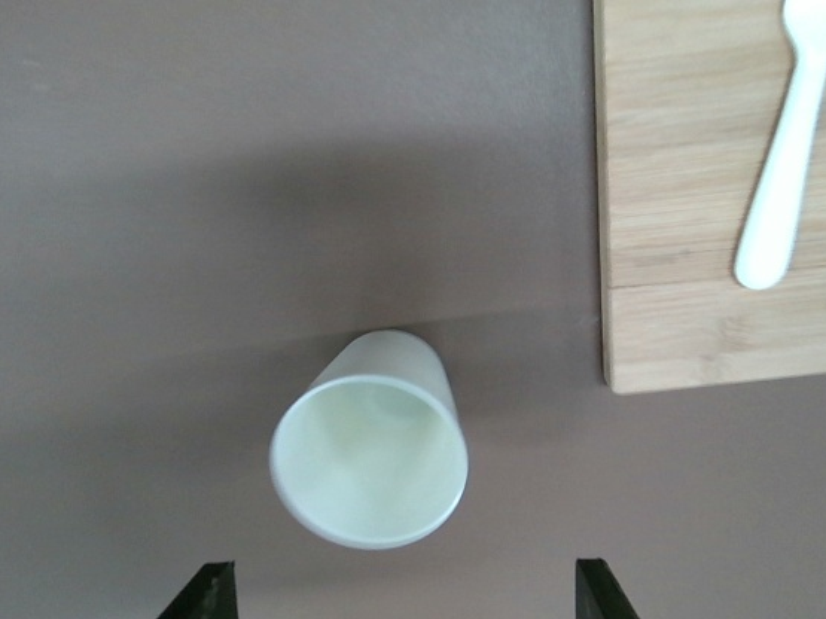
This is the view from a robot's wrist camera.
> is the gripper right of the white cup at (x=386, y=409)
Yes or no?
yes
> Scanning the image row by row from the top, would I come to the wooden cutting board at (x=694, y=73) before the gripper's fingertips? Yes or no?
yes
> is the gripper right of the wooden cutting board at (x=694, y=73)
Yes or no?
no
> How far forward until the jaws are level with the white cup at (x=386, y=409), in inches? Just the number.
5.2
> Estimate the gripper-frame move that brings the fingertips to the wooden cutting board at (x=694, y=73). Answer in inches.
right by 4.5 / up by 6.6 / forward by 3.4
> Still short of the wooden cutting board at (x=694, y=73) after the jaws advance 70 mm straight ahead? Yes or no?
yes
